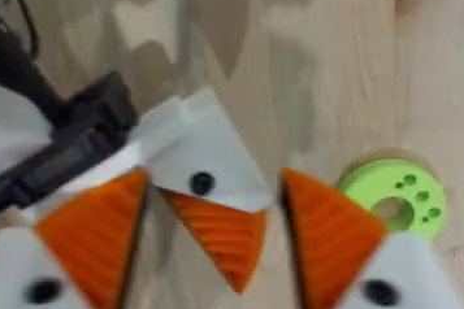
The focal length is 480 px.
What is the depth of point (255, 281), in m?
0.43
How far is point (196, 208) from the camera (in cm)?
21.6
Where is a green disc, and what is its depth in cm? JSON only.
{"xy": [391, 181], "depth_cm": 36.7}
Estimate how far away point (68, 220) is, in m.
0.16
